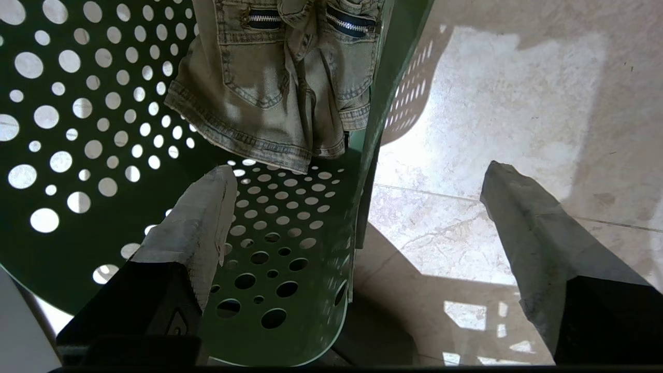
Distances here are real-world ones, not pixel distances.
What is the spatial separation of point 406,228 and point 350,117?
210 mm

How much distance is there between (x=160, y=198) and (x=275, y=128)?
160mm

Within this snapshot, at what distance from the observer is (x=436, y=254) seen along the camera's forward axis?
0.553 m

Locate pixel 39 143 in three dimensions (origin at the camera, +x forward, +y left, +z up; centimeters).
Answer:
(25.5, 22.5, 3.4)

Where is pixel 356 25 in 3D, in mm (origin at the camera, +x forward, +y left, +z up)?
(376, -26, 182)

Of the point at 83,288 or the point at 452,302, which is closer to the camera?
the point at 83,288

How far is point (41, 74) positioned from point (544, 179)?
57.4 centimetres

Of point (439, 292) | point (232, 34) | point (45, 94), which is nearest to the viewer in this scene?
point (45, 94)

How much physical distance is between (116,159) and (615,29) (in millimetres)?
568

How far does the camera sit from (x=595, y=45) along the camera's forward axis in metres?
0.399

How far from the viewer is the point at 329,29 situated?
0.387m

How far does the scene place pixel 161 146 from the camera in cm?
38.3

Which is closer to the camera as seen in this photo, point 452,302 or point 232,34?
point 232,34

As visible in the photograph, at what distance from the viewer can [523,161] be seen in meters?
0.470

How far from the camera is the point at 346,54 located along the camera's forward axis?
40.0cm

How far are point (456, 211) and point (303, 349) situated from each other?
353 mm

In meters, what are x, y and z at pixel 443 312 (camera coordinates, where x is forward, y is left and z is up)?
(0.602, -0.200, -0.226)

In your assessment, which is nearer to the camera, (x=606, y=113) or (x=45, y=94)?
(x=45, y=94)

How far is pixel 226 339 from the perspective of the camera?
0.256 m

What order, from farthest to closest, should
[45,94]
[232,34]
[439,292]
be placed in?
[439,292], [232,34], [45,94]

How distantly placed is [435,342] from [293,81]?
546 mm

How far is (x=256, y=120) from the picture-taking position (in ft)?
1.400

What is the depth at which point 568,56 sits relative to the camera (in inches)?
16.06
